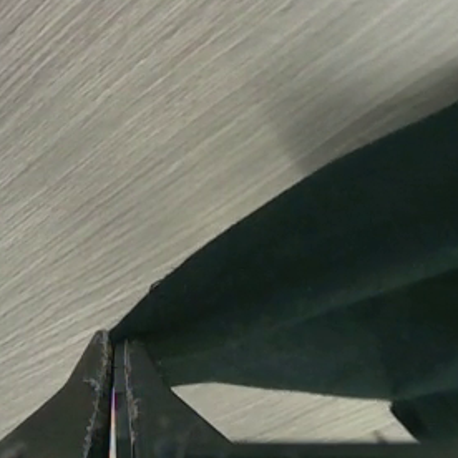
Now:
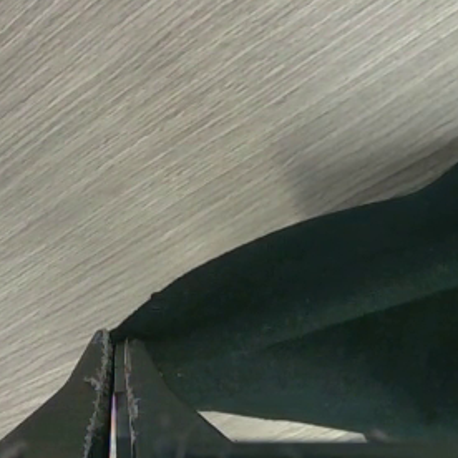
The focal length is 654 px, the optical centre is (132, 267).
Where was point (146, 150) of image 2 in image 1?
[145, 75]
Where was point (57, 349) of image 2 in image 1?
[68, 295]
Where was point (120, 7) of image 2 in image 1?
out of view
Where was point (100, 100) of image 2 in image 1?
[91, 24]
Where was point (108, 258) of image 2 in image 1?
[113, 195]
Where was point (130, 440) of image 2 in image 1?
on the gripper
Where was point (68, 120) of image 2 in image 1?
[60, 49]
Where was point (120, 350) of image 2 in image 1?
on the gripper
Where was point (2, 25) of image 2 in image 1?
out of view
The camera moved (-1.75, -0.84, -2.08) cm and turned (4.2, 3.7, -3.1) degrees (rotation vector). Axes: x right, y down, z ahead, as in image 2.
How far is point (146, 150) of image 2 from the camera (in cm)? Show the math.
Match in image 1: (145, 75)
Lens distortion: small
Corrected for the turn = (145, 75) rotated by (-4.2, -3.7, 3.1) degrees = (112, 126)
Parallax in x = 112 - 146 = -34 px
Pixels from centre = 112 - 132 = -20 px
Depth = (focal length * move right - pixels from centre * move ahead) / parallax = (654 * (-1.75) - (-20) * (-2.08)) / (-34) = (-1144.5 - 41.6) / (-34) = -1186.1 / (-34) = 34.9 cm
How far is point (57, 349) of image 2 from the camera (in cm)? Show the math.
Match in image 1: (68, 295)
Lens distortion: small
Corrected for the turn = (68, 295) rotated by (-4.2, -3.7, 3.1) degrees = (22, 339)
Parallax in x = 22 - 57 = -35 px
Pixels from centre = 22 - 132 = -110 px
Depth = (focal length * move right - pixels from centre * move ahead) / parallax = (654 * (-1.75) - (-110) * (-2.08)) / (-35) = (-1144.5 - 228.8) / (-35) = -1373.3 / (-35) = 39.2 cm
